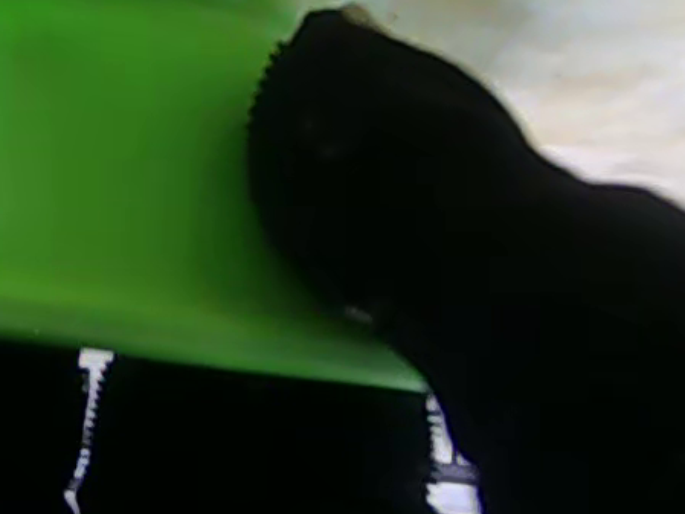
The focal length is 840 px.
(1) Of the surface at (348, 343) and the surface at (418, 23), which has the smaller depth?
Solution: the surface at (348, 343)
(2) how far apart the surface at (418, 23) and the surface at (597, 285)
In centimeters, please.
Solution: 9.8 centimetres
(3) Any idea how far the surface at (348, 343) is from the surface at (128, 247)? In centimeters, please.
Solution: 2.4 centimetres
(4) Checking: how far is the surface at (228, 311) from my camera right now? In centimeters, please.
Solution: 8.6 centimetres
(5) Under 9 centimetres from the camera, the surface at (597, 285)? Reply YES or NO.
Solution: YES
(6) I want to know how far the surface at (525, 510) is from the camera. In centimeters, please.
Solution: 6.7 centimetres
